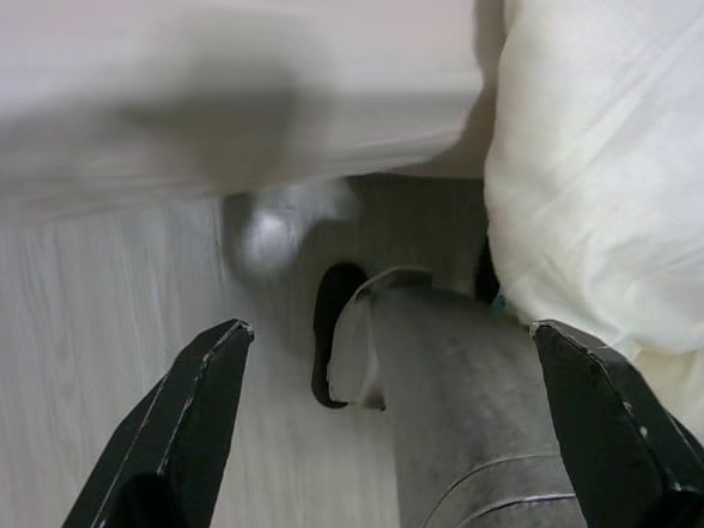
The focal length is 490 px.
The floor at (82, 333) — depth, in cm? Roughly is fine. Just the number.
58
need distance the spot at (202, 319) to the floor at (82, 333)
Use cm. Roughly is fine. Just the number.
14
Camera-wise, the spot at (619, 519) or the spot at (522, 266), which is closer?
spot at (619, 519)
Which of the spot at (668, 442) and the spot at (594, 151) is at the front, depth-wise?
spot at (668, 442)
